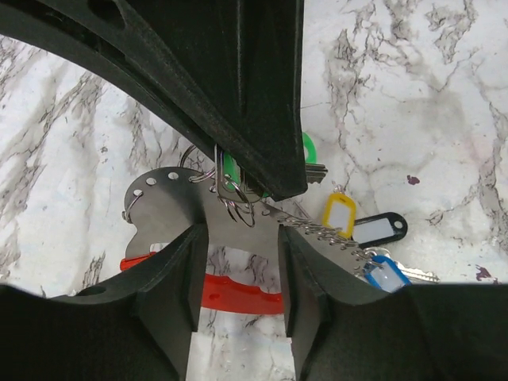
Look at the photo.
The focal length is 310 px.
1. To get the blue-tagged key near (386, 278) centred in the shot as soon as possible, should the camera turn left or right?
right
2. Suppose the robot wants the yellow-tagged key near (341, 208) to leave its view as fast as possible. Should it rotate the camera right or left?
left
3. If a printed copy of the photo were rotated by 180 degrees once, where would the blue-tagged key near (386, 278) be, left or right?
left
4. Suppose the photo is turned upside down. Does the blue-tagged key near (386, 278) end up nearer the top than the yellow-tagged key near (341, 208)?
yes
